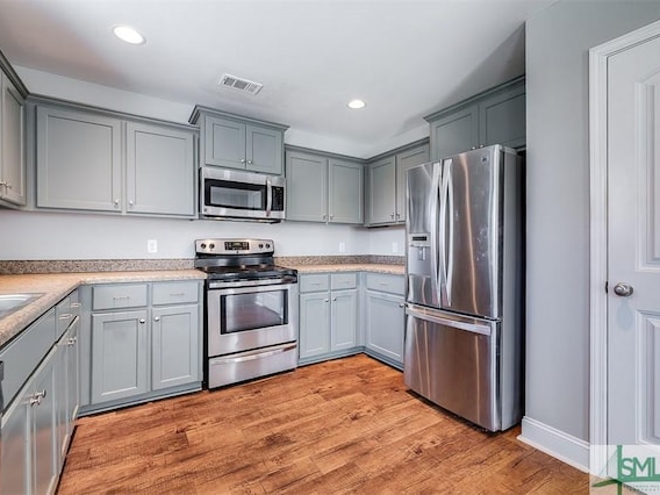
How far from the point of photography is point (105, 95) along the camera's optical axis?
9.10 ft

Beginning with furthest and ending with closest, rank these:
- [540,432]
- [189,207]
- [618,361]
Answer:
1. [189,207]
2. [540,432]
3. [618,361]

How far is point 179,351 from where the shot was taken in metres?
2.55

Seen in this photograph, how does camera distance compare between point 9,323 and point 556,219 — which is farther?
point 556,219

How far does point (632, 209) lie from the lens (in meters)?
1.53

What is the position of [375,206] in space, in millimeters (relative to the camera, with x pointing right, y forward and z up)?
(534, 3796, 476)

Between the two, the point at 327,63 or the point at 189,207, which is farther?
the point at 189,207

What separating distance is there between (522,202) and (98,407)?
3.16 m

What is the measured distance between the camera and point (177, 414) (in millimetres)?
2309

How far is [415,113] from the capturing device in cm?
324

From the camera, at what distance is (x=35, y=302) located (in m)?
1.30

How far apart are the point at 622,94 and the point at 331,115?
91.5 inches

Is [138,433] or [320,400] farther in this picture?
[320,400]

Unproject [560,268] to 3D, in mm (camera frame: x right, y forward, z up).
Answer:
(1276, 1792, -120)

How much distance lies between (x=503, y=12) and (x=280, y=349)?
2885mm

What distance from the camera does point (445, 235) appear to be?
7.34 feet

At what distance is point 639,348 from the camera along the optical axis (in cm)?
152

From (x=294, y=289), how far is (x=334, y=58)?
1914 mm

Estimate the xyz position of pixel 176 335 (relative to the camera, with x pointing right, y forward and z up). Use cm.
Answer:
(-117, 254, -67)

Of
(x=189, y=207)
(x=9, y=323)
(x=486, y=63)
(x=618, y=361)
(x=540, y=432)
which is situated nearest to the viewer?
(x=9, y=323)

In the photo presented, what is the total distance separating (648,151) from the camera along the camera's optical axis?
1485 mm

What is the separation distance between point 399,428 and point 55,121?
320 centimetres

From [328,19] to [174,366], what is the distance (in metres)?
2.59
